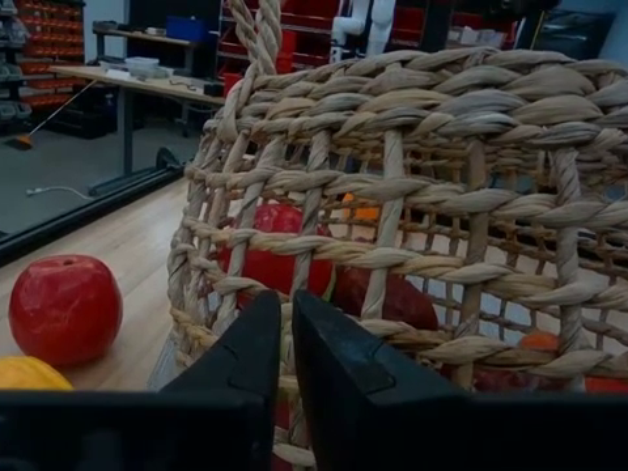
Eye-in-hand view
[request] Which lateral direction increases the gripper's distance from the glossy red tomato at <64, 305>?
[reply] Right.
[request] Does the orange at <12, 372> have to shift right or left so it's in the horizontal middle of the photo?
[reply] Right.
[request] Looking at the photo, should the gripper move up or down to decrease its distance from the orange at <12, 372>?
[reply] Down.
